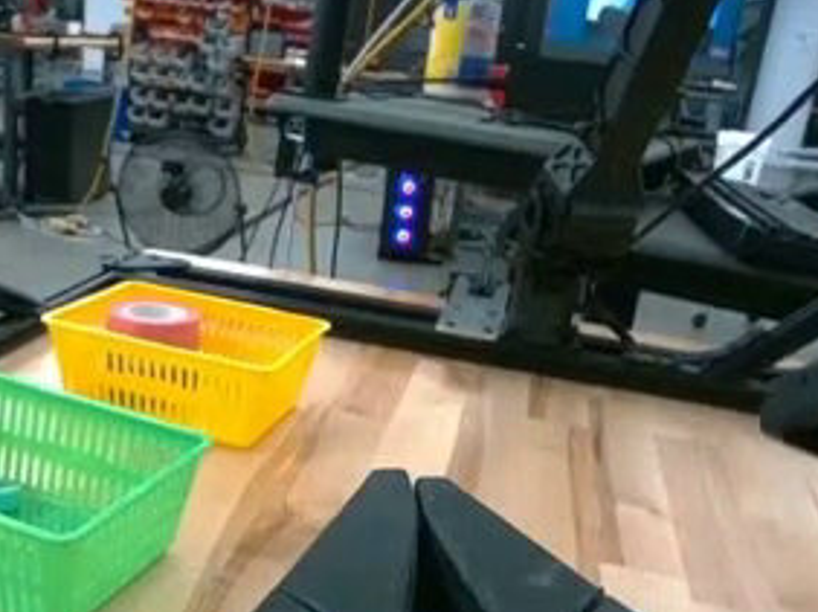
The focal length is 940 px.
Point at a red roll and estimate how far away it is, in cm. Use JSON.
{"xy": [160, 323], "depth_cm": 66.8}
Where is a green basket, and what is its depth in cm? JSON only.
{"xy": [97, 459], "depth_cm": 52.1}
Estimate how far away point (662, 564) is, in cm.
54.6
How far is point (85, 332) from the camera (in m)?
0.65
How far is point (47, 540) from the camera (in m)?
0.39
